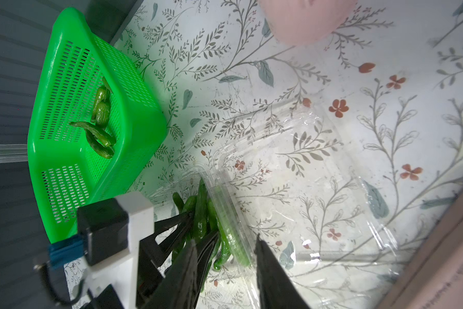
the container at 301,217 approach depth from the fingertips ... 8.8 cm
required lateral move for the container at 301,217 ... right
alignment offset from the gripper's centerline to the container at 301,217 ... right: 8.5 cm, then down: 6.7 cm
